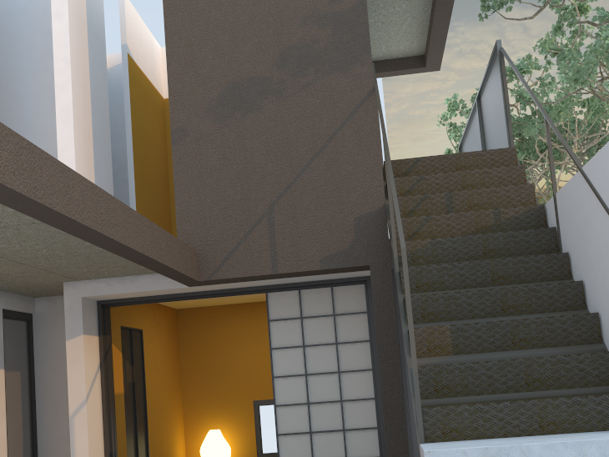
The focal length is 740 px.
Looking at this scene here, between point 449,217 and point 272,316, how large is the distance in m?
2.05

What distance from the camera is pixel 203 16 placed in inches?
257

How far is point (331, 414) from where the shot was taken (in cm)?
652

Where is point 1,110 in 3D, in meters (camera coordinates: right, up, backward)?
(-3.17, 1.23, -7.79)

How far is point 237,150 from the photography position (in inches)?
246

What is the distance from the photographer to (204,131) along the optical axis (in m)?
6.32

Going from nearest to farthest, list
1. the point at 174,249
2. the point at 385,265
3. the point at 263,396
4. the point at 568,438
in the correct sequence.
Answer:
1. the point at 568,438
2. the point at 174,249
3. the point at 385,265
4. the point at 263,396

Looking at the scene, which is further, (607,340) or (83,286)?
(83,286)

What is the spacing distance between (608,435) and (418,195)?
106 inches

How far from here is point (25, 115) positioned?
7.75m

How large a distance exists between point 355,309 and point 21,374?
3287 mm

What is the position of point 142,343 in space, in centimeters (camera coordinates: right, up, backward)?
(-179, -127, -803)

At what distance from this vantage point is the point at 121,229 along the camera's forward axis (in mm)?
4299

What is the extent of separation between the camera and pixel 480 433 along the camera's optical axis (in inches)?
149

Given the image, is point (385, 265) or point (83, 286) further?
point (83, 286)

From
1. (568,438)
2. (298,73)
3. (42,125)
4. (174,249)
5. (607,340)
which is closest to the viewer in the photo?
(568,438)

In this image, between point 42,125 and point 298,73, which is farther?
point 42,125

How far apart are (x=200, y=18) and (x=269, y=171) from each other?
58.6 inches

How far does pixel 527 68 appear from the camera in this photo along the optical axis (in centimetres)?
1195

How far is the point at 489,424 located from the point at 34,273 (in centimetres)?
388

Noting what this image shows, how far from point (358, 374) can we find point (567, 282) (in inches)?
97.6

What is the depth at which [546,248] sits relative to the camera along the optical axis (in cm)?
514

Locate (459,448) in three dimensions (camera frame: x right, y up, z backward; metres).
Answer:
(0.74, -1.05, -3.45)
